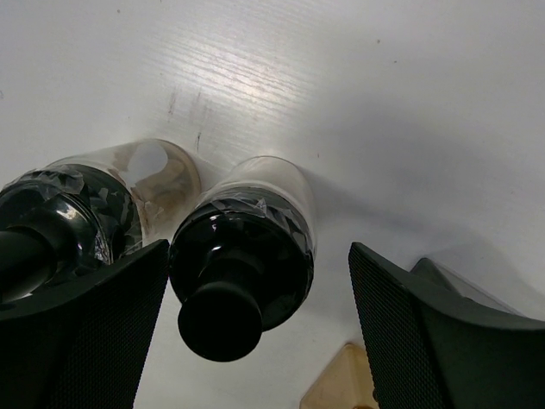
| the spot at (96, 367) observed depth (centimeters) | 9 |
| the spot at (485, 348) observed depth (centimeters) | 5 |
| the spot at (215, 225) observed depth (centimeters) | 12 |
| the spot at (21, 19) observed depth (centimeters) | 21 |
